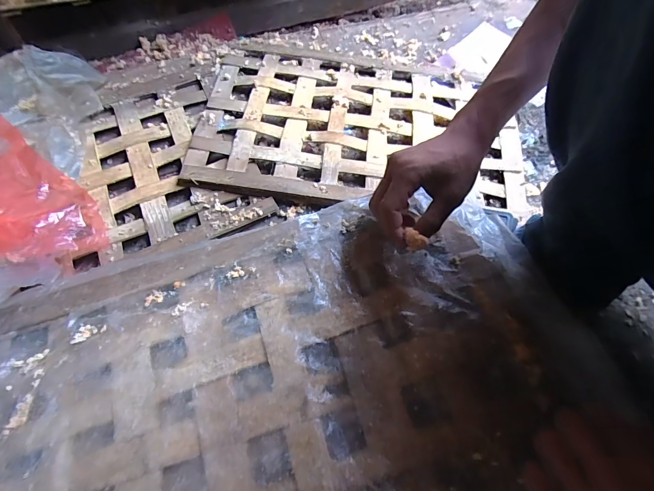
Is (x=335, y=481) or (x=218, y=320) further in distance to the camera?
(x=218, y=320)

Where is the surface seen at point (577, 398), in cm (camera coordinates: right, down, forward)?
(21.9, 13.4, 29.1)

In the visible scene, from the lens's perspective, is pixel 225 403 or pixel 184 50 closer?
pixel 225 403

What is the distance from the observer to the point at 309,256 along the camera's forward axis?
37.9 cm

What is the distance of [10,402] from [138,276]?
15.8 centimetres

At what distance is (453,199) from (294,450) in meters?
0.272

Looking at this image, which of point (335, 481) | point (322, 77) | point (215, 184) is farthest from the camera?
point (322, 77)

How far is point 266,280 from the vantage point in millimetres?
369

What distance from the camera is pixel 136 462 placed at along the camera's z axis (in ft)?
0.976

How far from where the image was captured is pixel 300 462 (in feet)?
0.964

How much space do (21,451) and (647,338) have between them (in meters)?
0.708

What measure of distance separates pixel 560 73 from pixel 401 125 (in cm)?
33.9

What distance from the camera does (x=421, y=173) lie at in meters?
0.306

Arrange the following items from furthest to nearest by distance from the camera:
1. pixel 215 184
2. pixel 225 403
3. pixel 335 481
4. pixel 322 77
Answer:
pixel 322 77, pixel 215 184, pixel 225 403, pixel 335 481

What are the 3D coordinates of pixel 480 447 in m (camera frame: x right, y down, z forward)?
(0.133, 0.175, 0.288)

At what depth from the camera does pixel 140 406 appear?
1.056 ft

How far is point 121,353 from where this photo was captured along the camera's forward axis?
13.44 inches

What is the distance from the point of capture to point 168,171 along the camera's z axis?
536 mm

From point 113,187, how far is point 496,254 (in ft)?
1.805

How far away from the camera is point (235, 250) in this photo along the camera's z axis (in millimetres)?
383

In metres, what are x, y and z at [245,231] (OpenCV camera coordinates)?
(-0.119, -0.020, 0.487)

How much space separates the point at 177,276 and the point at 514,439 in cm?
36.5

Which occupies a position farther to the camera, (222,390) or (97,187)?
(97,187)
